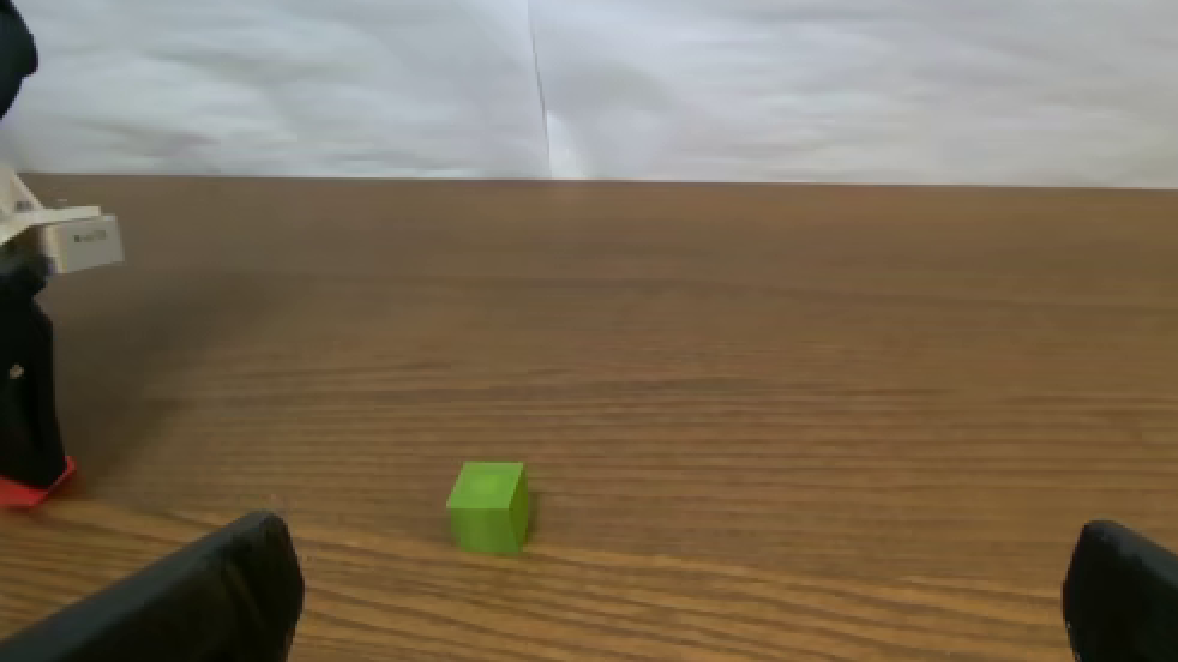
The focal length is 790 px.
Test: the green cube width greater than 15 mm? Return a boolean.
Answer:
True
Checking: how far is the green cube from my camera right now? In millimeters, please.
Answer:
~321 mm
